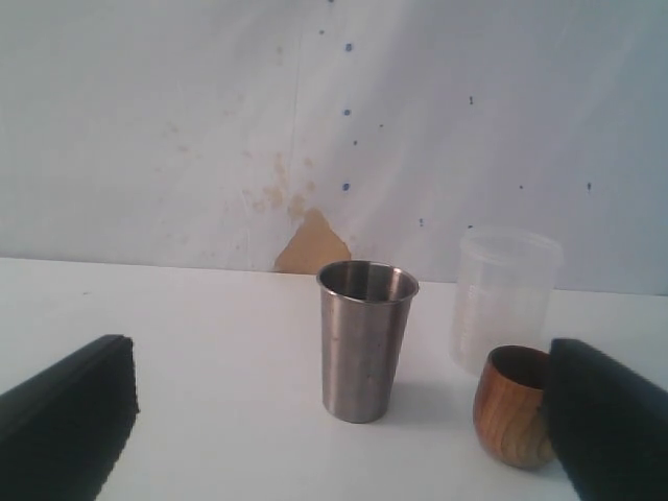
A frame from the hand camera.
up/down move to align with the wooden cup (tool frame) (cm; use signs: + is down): 19
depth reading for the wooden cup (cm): 39
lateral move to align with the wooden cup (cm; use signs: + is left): -13
